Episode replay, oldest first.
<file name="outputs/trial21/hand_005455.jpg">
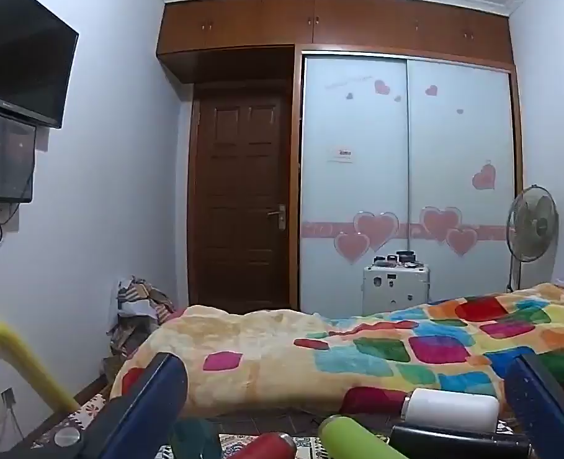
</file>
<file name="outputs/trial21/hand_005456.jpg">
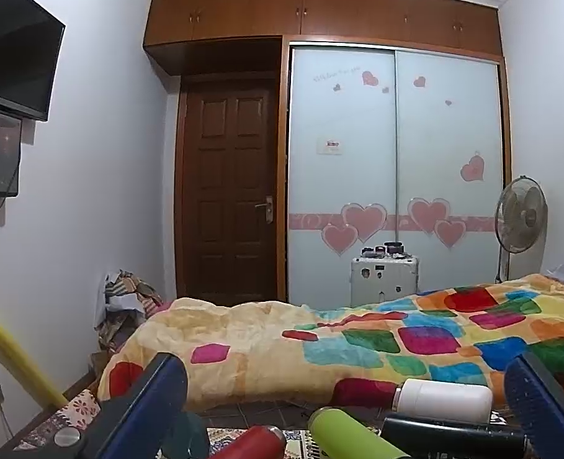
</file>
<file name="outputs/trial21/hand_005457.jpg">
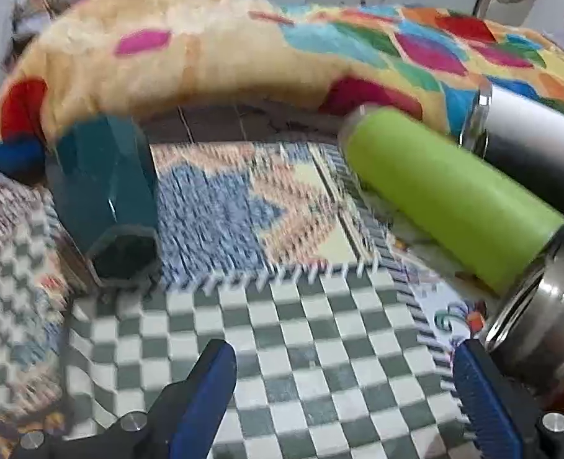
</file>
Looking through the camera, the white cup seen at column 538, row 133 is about 27 centimetres away.
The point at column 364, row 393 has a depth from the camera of 17 centimetres.
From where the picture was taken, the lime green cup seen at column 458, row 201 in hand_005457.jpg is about 21 centimetres away.
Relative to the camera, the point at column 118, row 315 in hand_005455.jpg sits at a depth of 194 centimetres.
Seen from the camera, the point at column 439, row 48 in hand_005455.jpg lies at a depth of 224 centimetres.
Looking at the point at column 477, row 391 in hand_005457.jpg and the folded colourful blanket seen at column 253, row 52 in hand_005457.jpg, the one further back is the folded colourful blanket seen at column 253, row 52 in hand_005457.jpg.
